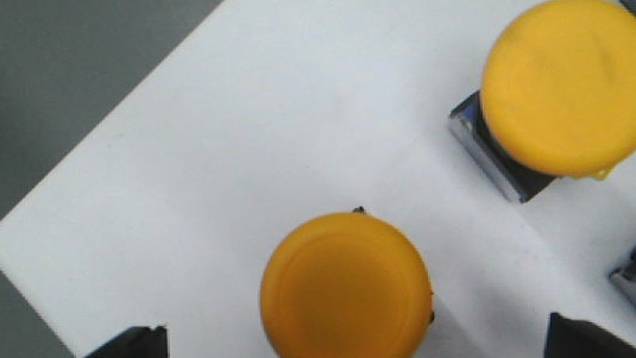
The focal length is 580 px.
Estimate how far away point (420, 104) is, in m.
0.201
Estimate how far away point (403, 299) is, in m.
0.124
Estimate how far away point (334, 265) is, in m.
0.126
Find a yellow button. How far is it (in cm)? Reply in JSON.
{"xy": [574, 71], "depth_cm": 12.4}
